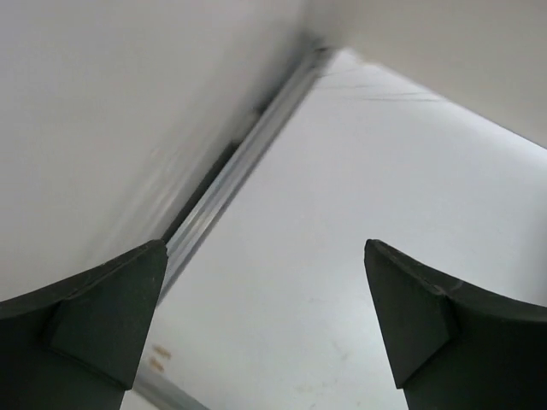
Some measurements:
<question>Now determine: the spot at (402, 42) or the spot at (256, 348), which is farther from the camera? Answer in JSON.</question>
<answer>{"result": "spot at (402, 42)"}</answer>
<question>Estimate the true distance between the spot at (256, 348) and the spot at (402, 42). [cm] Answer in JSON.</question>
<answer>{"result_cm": 60.1}</answer>
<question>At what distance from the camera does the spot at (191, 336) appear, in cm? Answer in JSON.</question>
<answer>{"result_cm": 50.0}</answer>
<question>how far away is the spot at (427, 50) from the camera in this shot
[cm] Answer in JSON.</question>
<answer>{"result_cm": 61.1}</answer>
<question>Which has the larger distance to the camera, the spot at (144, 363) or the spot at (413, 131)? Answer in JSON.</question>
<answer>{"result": "spot at (413, 131)"}</answer>
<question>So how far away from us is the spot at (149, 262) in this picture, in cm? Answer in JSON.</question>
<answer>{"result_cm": 13.3}</answer>
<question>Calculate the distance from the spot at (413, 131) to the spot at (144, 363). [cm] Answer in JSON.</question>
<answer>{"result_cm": 60.4}</answer>
